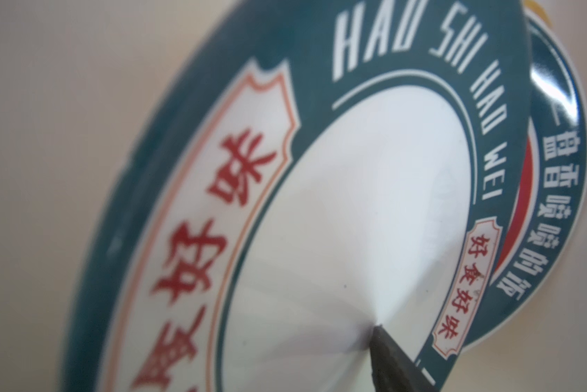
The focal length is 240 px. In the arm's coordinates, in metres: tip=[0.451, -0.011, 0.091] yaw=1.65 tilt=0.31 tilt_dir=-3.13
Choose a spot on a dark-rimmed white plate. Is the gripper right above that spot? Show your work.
Dark-rimmed white plate: at (345, 217)
Spot straight below the gripper: (297, 339)
Gap right in the picture: about 0.015 m
Gap up in the picture: about 0.050 m
Picture right, in the arm's axes = (cos(yaw), sin(yaw)) = (cos(1.65), sin(1.65)) = (-0.079, 0.997)
Picture up, in the arm's axes = (-sin(yaw), cos(yaw)) = (-0.997, -0.079)
Move = gap right * picture right + gap up * picture up = 0.015 * (-0.079, 0.997) + 0.050 * (-0.997, -0.079) = (-0.051, 0.011) m
New position = tip + move = (0.451, -0.011) + (-0.051, 0.011) = (0.400, 0.000) m
Distance to move = sqrt((-0.051)^2 + 0.011^2) = 0.052 m
Lined up (within 0.02 m)? 0.052 >= 0.02, so no
